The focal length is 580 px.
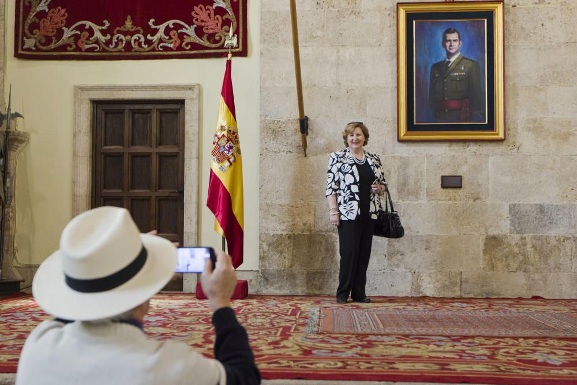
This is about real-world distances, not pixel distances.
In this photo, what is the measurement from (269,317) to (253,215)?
86.8 inches

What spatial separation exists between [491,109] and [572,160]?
1.01 metres

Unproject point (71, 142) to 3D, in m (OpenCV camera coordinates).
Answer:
(-2.49, -0.57, 6.69)

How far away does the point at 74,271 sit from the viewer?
3.65ft

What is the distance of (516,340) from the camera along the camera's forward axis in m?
3.47

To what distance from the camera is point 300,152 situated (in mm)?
6461

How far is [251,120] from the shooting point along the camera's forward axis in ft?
21.6

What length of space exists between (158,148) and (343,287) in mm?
2736

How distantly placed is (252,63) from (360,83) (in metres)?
1.24

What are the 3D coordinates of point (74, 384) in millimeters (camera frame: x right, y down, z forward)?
(-400, 358, 1089)

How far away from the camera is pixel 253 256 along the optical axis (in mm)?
6512

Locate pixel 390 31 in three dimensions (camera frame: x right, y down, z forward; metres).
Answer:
(1.13, -1.78, 6.45)

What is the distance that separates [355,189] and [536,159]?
88.5 inches

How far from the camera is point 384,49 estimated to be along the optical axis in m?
6.45

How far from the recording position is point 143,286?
1134mm

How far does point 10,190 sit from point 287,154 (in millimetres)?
3033

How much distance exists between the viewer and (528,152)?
6289mm

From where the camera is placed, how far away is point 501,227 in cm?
626
